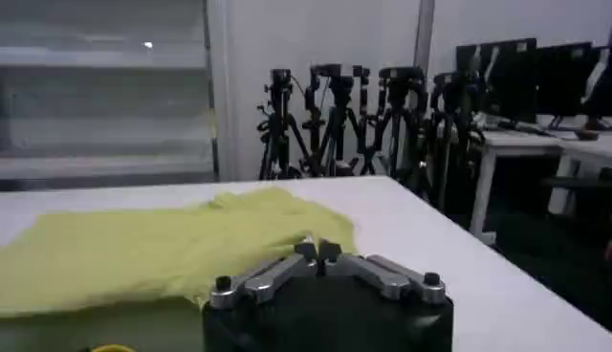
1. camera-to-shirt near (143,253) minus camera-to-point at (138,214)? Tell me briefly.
Looks like -0.122m.
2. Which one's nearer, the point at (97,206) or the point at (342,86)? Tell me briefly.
Should be the point at (97,206).
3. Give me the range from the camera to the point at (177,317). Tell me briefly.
Maybe 0.322m.
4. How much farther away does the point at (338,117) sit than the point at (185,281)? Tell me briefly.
0.979m farther.
